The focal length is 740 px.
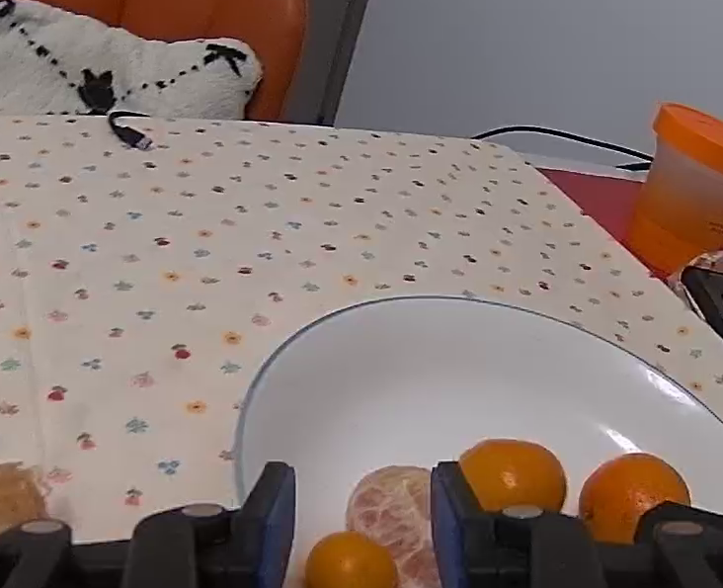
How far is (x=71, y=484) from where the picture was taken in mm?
217

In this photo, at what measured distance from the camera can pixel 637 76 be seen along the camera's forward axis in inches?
41.07

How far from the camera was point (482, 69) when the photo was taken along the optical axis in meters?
1.36

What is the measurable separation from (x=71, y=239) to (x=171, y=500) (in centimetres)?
16.2

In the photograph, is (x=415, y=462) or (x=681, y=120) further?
(x=681, y=120)

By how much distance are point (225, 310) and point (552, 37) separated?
1.06m

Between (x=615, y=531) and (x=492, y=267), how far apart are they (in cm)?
22.0

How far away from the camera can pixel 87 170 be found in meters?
0.39

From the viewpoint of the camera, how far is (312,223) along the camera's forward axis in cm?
40.6

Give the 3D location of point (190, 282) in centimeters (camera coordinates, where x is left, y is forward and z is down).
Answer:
(7.8, 32.8, -0.5)

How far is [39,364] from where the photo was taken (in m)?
0.26

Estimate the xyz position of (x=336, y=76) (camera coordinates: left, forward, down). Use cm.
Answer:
(6.6, 184.0, -55.9)

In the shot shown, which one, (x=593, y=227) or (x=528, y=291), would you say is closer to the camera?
(x=528, y=291)

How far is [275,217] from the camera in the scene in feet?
1.32

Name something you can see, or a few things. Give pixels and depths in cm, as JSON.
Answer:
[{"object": "round white plate", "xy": [664, 389], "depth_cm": 28.8}, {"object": "peeled pale segment", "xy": [399, 516], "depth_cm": 20.9}]

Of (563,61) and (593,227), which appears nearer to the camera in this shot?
(593,227)

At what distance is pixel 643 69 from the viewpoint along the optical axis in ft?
3.39

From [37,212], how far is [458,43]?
4.049ft
